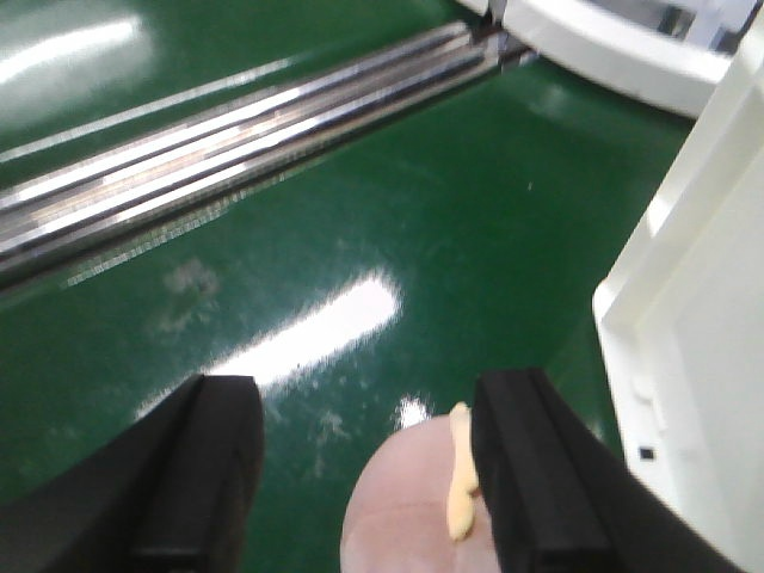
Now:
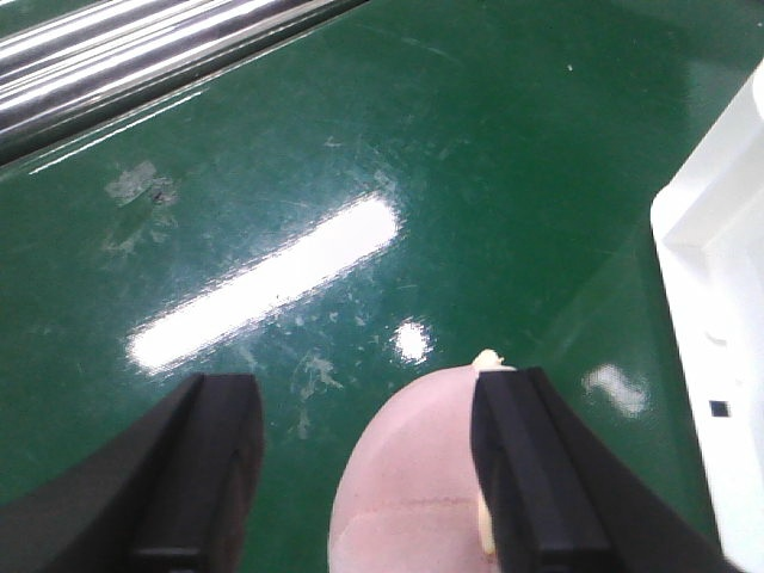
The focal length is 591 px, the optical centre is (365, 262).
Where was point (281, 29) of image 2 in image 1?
[303, 155]
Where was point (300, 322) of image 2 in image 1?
[316, 386]
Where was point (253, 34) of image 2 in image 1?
[281, 159]
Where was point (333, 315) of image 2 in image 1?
[342, 380]
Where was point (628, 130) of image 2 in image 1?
[576, 235]
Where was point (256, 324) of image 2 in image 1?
[281, 387]
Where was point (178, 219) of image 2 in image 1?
[220, 303]
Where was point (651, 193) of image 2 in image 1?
[594, 286]
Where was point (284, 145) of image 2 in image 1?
[304, 245]
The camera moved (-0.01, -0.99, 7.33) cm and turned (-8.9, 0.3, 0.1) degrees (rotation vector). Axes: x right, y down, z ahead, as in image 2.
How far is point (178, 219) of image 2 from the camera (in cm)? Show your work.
In image 1: (220, 303)
Lens distortion: small
Without the rotation = (220, 303) rotated by (8.9, -0.3, -0.1) degrees = (217, 211)
Disparity in x = 217 − 178 = 39 px
Pixels from centre = 217 − 365 = -148 px
Depth = (focal length × move right − pixels from centre × move ahead) ÷ disparity = (591 × (-0.01) − (-148) × 7.33) ÷ 39 = (-5.91 − (-1084.84)) ÷ 39 = 1078.93 ÷ 39 = 27.7 cm
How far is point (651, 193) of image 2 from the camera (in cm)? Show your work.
In image 1: (594, 286)
Lens distortion: small
Without the rotation = (594, 286) rotated by (8.9, -0.3, -0.1) degrees = (592, 194)
Disparity in x = 592 − 651 = -59 px
Pixels from centre = 592 − 365 = 227 px
Depth = (focal length × move right − pixels from centre × move ahead) ÷ disparity = (591 × (-0.01) − 227 × 7.33) ÷ (-59) = (-5.91 − 1663.91) ÷ (-59) = -1669.82 ÷ (-59) = 28.3 cm
